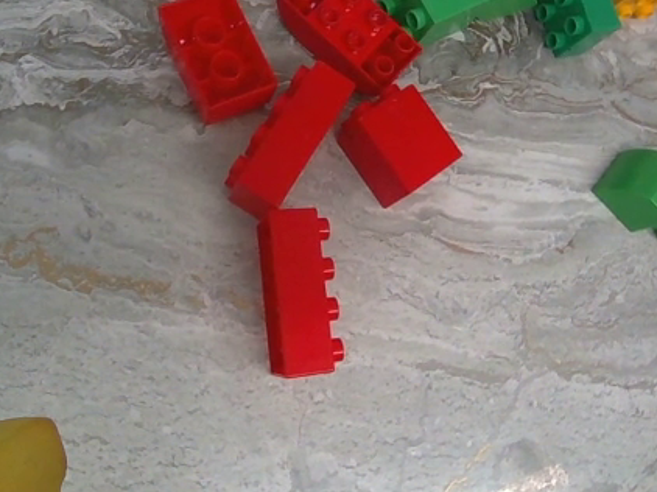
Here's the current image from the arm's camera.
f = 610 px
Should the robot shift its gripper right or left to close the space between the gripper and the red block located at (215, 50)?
left
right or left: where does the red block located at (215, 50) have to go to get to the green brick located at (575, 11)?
right
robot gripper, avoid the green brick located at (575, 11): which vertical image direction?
down
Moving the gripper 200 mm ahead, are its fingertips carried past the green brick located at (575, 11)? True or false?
false
